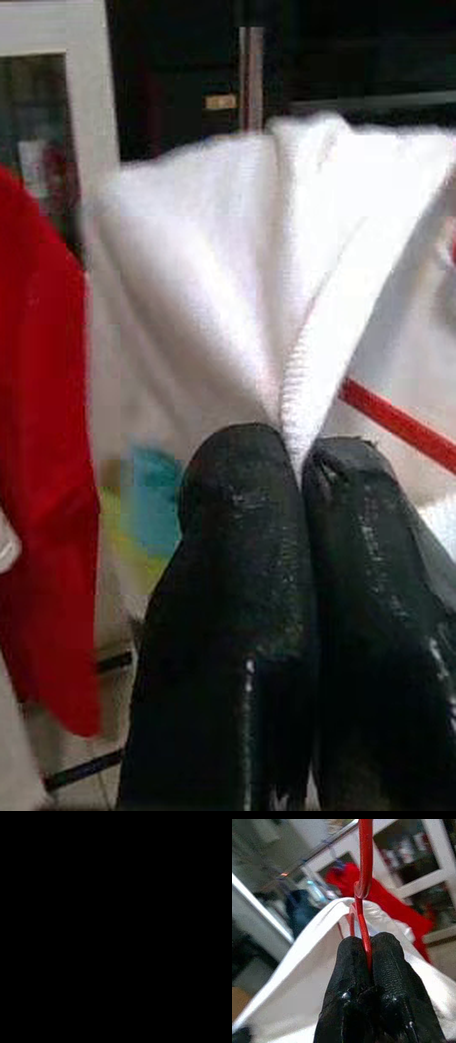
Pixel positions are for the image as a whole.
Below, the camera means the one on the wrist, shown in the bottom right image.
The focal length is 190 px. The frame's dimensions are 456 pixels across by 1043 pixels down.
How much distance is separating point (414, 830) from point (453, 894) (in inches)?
14.44

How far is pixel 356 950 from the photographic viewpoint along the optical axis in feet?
0.255

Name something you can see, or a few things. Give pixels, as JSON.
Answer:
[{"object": "red hanger", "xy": [364, 889]}]

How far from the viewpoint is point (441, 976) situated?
0.139m

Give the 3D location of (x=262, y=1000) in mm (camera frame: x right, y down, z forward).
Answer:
(-66, 57, 160)

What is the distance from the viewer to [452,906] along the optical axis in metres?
0.945

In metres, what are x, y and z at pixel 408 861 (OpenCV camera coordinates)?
(0.321, -0.343, 0.912)

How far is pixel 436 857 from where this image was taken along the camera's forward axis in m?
0.859

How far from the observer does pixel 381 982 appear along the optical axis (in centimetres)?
6.3

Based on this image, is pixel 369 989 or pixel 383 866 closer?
pixel 369 989

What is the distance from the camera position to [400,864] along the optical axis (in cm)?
92.9

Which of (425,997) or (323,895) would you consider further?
(323,895)

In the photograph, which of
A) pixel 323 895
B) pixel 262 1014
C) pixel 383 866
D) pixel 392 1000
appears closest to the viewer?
pixel 392 1000

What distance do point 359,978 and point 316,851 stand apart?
22.61 inches

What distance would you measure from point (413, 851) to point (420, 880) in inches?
5.59

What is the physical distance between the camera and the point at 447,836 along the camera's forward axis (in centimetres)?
80.9

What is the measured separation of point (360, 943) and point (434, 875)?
0.965m

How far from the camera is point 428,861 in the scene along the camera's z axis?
34.77 inches
